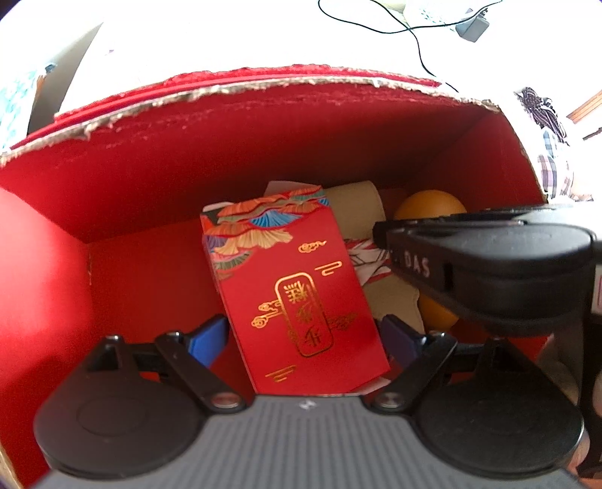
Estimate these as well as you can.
**Question:** How far into the scene is point (361,337), counting from the camera? Tell me briefly.
**Answer:** 0.15m, roughly.

**Question:** Report the depth difference of point (464,83) with respect to point (272,271). Tell me briefly.
**Answer:** I'd say 0.20m.

**Question:** How far are point (116,143) and point (239,81) from each other? Tell me briefly.
**Answer:** 0.06m

